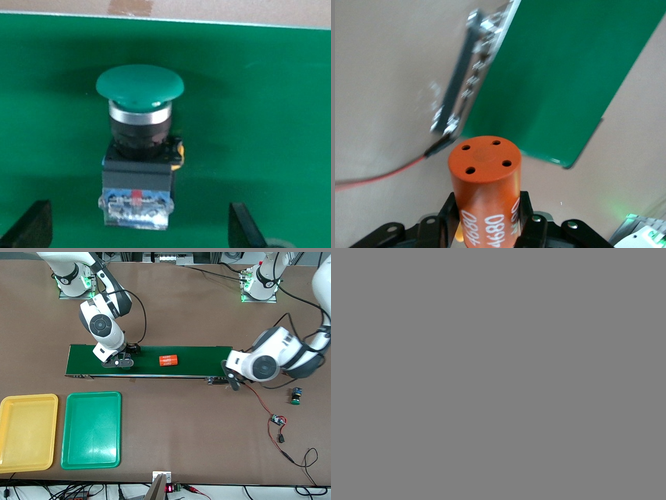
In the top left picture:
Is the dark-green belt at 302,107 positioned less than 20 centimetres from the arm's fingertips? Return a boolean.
True

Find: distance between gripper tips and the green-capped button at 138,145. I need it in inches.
1.9

